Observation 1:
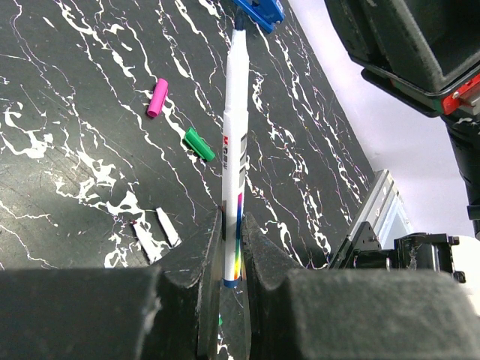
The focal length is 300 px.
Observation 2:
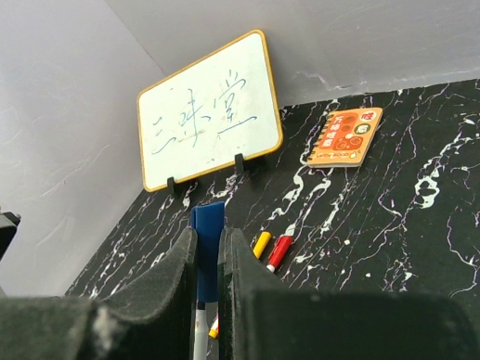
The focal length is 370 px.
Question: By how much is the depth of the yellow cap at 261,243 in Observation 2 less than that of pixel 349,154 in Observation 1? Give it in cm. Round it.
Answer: 12

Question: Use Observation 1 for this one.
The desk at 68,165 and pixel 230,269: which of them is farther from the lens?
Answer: desk at 68,165

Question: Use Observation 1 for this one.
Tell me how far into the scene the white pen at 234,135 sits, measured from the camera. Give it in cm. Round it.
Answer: 12

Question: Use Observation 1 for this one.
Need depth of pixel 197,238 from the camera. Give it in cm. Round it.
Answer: 10

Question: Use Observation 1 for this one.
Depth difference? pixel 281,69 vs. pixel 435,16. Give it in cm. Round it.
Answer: 39

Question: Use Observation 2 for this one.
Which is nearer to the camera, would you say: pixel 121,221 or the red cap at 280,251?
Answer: red cap at 280,251

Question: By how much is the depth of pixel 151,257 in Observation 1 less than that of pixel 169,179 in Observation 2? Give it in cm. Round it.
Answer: 38

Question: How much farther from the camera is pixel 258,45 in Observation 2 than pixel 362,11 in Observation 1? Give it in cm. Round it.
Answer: 49

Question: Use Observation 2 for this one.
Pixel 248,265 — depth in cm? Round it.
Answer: 10

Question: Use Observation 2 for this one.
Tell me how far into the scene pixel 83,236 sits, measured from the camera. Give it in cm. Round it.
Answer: 72

